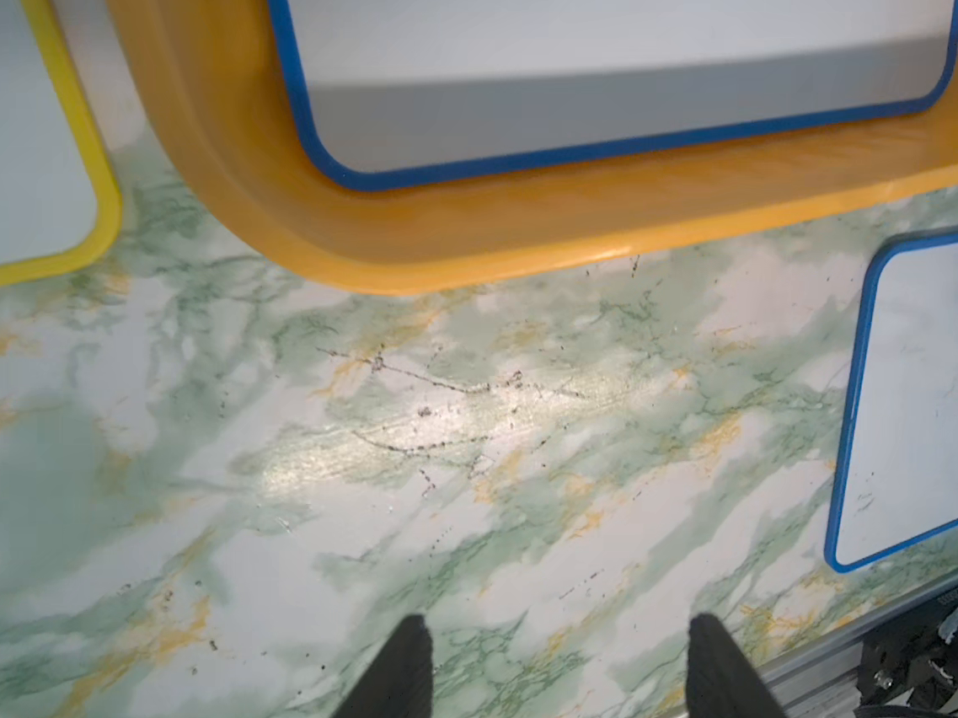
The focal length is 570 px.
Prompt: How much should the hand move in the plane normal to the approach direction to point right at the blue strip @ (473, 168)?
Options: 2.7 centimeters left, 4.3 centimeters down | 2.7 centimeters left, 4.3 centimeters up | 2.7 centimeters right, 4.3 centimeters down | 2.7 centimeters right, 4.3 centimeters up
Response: 2.7 centimeters left, 4.3 centimeters up

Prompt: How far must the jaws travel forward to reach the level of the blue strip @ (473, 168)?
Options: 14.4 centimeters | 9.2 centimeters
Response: 14.4 centimeters

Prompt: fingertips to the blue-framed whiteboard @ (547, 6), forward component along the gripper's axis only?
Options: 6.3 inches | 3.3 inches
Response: 6.3 inches

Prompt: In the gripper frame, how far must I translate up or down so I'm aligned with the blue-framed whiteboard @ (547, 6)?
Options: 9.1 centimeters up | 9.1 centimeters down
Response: 9.1 centimeters up

